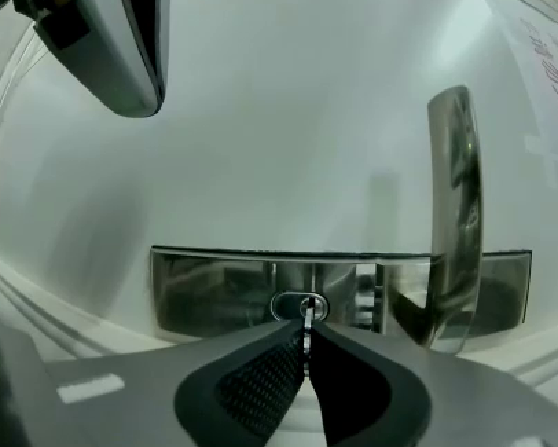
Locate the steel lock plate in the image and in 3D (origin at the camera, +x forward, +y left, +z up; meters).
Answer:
(205, 292), at (0.148, 0.055, -0.050)

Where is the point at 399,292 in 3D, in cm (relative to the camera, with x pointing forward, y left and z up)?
(11.5, -7.5, -4.5)

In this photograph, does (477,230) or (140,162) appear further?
(140,162)

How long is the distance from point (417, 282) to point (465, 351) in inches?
3.16

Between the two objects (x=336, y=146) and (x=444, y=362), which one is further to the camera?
(x=336, y=146)

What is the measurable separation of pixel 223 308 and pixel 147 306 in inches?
3.21

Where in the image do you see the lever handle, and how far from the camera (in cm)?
(452, 202), 7.1 cm

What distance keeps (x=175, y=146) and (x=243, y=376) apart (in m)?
0.177

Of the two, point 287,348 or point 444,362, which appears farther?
point 287,348

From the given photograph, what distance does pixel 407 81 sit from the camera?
133 mm

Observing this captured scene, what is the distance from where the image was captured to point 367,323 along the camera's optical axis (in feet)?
0.393

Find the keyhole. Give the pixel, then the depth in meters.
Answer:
[282, 310], 0.134 meters

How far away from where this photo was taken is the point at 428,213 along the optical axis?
12.8cm

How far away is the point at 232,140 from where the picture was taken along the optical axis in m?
0.160

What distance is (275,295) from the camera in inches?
5.36

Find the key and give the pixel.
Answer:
(308, 318)

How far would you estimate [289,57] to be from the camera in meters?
0.155

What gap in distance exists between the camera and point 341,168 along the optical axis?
14.2 cm

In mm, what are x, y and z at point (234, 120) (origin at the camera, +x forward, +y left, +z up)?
(161, 38, 83)

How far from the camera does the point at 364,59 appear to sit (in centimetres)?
14.1

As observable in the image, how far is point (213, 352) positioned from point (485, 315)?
0.186 metres
